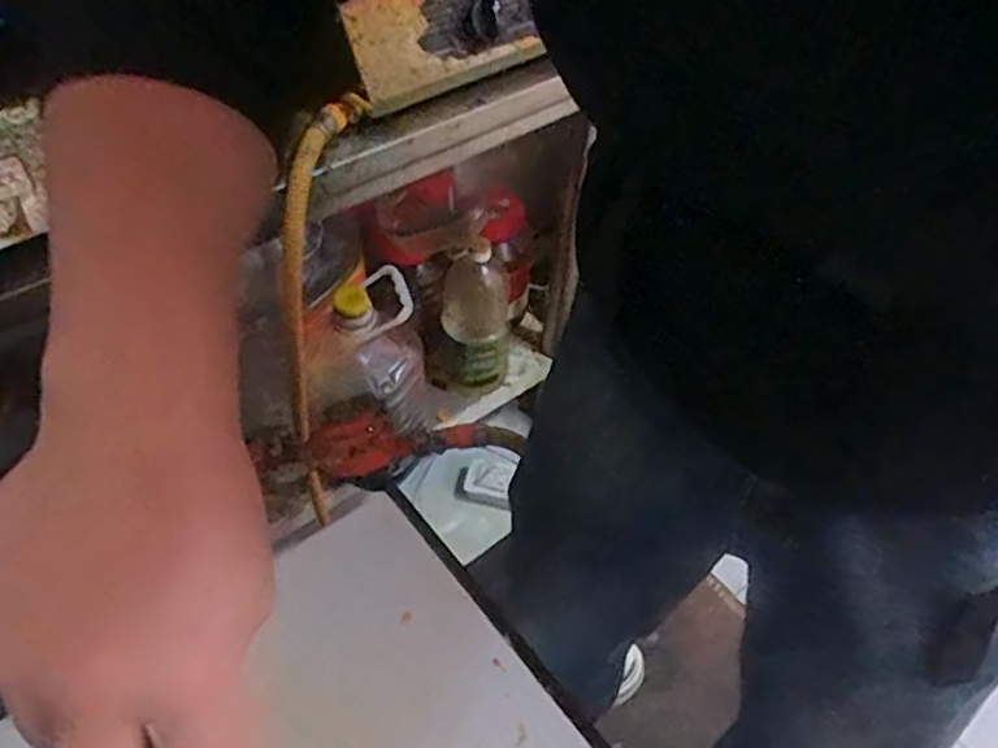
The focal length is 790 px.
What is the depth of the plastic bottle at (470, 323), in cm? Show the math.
Edge pixels: (475, 235), (475, 393)
True span: about 24.5 cm
Span in pixels = 393 - 235 = 158 px
Depth = focal length * true span / span in pixels = 790 * 24.5 / 158 = 122.5 cm
